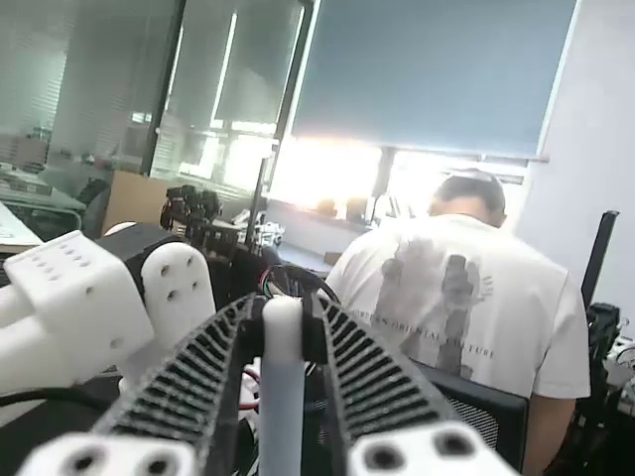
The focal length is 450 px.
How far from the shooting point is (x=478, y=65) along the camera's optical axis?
219.0 centimetres

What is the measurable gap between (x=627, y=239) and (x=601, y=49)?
31.21 inches

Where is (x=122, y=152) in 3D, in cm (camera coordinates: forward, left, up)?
(264.5, 110.7, 46.5)

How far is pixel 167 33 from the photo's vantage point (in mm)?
2727

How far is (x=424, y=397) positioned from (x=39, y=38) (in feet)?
9.538

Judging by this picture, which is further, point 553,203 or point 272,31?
point 272,31

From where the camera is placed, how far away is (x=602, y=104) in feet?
6.004

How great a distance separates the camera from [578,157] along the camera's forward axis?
1867 millimetres

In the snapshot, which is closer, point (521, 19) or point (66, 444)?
point (66, 444)

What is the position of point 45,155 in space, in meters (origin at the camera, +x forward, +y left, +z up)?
(2.437, 1.436, 0.412)

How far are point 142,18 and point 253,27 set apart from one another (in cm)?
70.4

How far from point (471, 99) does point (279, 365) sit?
2315 millimetres

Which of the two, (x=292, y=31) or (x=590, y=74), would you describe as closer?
(x=590, y=74)

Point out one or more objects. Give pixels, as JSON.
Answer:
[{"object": "desk", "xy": [20, 231]}]

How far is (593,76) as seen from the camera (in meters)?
1.863

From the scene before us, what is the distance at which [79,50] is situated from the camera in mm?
2481

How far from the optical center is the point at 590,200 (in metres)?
1.823

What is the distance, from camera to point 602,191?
70.87 inches
